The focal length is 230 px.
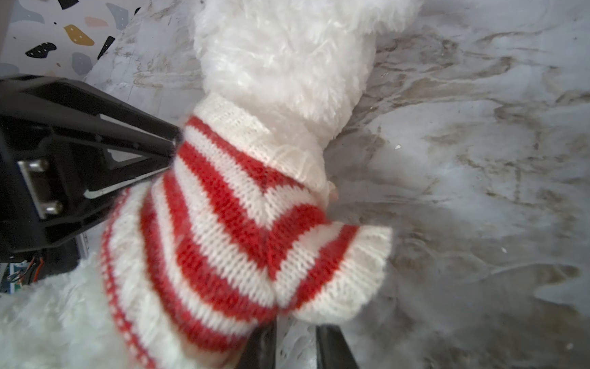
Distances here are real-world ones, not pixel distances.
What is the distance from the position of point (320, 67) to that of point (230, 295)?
102mm

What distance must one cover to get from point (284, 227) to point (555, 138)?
0.507 feet

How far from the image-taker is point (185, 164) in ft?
0.321

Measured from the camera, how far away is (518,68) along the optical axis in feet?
0.458

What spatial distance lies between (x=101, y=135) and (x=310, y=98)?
4.12 inches

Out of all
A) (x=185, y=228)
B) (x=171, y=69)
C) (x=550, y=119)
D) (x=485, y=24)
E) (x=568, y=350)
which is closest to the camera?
(x=185, y=228)

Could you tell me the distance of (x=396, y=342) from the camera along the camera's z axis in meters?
0.124

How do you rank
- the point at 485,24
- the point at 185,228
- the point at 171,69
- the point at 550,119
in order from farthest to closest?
the point at 171,69
the point at 485,24
the point at 550,119
the point at 185,228

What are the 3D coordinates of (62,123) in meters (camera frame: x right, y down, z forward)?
(-0.102, -0.025, 0.100)

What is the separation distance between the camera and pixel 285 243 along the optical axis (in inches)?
2.95

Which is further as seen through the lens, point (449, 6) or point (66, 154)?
point (449, 6)

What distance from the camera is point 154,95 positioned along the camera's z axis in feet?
0.973

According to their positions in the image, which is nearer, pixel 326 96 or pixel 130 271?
pixel 130 271

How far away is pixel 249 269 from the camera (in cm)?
7.3

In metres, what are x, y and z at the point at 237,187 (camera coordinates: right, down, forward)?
(-0.021, 0.001, 0.082)

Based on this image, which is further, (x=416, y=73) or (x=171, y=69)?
(x=171, y=69)

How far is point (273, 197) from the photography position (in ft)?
0.265

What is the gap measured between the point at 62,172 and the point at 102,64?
16.22 inches

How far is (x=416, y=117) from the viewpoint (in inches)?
6.11

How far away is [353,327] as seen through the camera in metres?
0.134

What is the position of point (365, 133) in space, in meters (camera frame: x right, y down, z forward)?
(0.051, -0.035, 0.166)

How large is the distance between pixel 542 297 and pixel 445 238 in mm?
43

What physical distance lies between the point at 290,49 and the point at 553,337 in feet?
0.564
